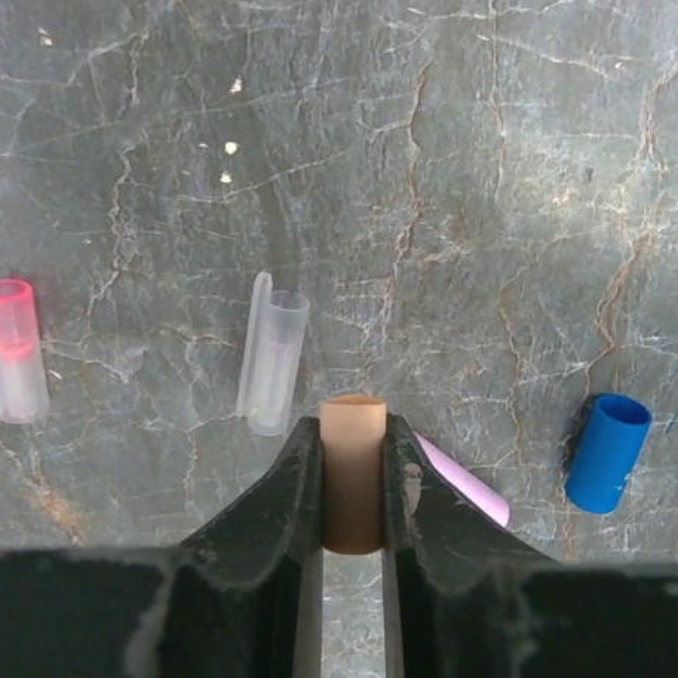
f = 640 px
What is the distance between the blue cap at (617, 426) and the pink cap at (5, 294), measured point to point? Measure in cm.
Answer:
15.9 cm.
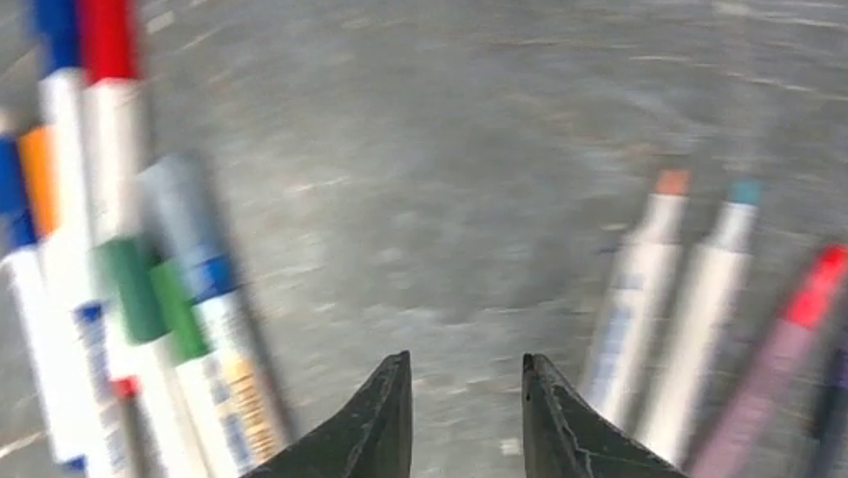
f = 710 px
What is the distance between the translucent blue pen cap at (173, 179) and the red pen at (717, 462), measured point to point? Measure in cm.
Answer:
18.4 cm.
